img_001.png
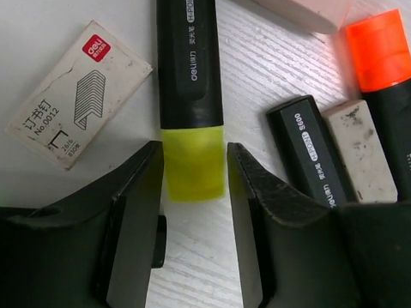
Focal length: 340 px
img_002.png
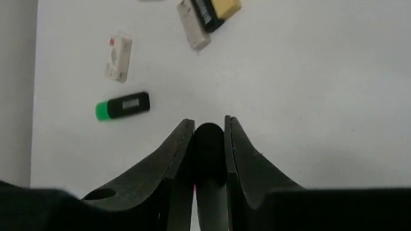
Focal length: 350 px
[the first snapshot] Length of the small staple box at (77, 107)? ~5.5 cm.
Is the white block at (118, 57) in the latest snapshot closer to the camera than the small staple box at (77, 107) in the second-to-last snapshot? No.
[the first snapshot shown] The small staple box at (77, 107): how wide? ~2.8 cm.
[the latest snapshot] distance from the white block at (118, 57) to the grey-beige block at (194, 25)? ~13.8 cm.
